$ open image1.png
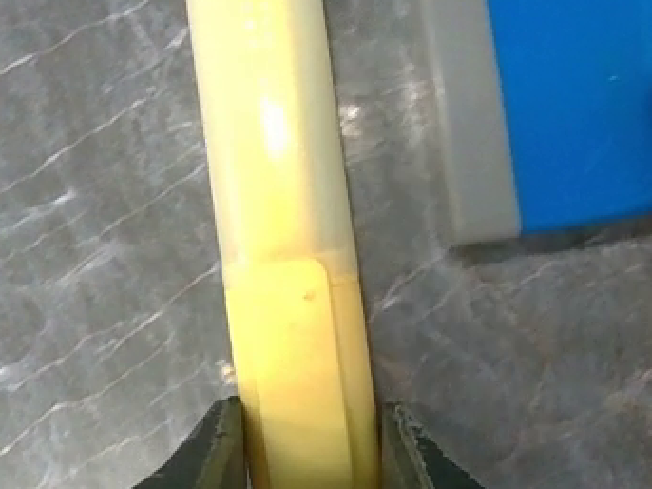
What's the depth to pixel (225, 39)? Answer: 141 mm
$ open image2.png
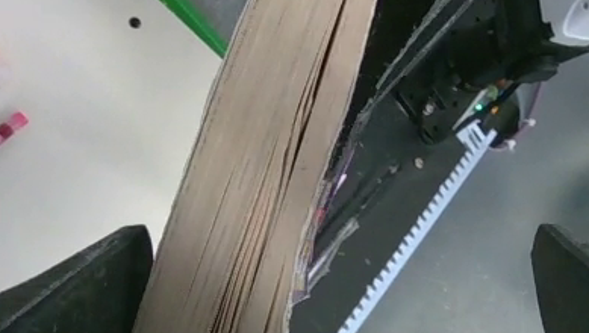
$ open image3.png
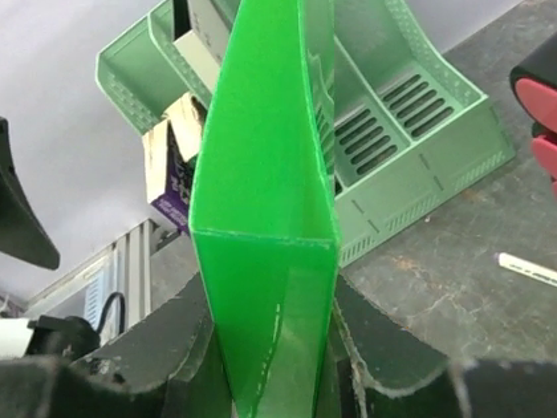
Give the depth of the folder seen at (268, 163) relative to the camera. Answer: 83 mm
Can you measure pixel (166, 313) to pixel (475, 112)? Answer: 506 mm
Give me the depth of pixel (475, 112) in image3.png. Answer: 546 mm
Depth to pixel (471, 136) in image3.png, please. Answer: 563 mm
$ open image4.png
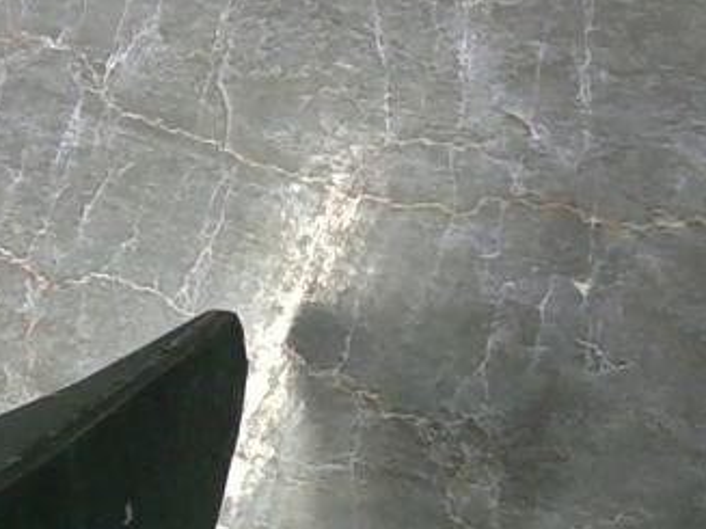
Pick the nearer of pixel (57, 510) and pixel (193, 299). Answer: Pixel (57, 510)
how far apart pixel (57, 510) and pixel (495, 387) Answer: 82 mm
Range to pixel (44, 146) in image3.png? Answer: 819 mm
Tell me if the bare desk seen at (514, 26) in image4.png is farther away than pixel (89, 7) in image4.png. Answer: No
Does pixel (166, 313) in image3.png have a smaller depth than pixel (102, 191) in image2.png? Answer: Yes
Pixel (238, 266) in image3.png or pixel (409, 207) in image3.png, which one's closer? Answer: Pixel (238, 266) in image3.png
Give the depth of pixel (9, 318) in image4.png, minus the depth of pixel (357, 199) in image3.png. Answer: -390 mm
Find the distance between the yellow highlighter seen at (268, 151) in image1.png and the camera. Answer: 140 mm
